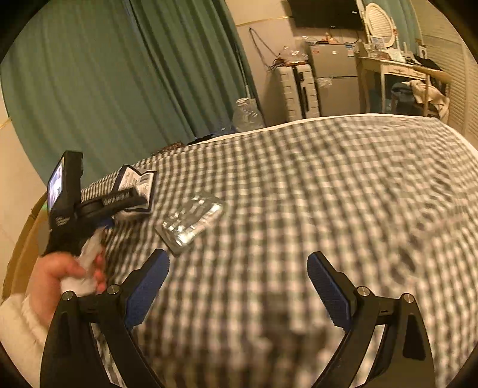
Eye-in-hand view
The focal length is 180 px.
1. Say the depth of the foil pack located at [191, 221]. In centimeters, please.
Looks like 24.0 centimeters.
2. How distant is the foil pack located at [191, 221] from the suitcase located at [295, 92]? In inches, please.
It's about 55.1 inches.
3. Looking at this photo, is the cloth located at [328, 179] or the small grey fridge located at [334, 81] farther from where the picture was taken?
The more distant is the small grey fridge.
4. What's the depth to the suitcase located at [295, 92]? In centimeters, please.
Roughly 121.8 centimeters from the viewpoint.
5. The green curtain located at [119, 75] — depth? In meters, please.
0.983 meters or so.
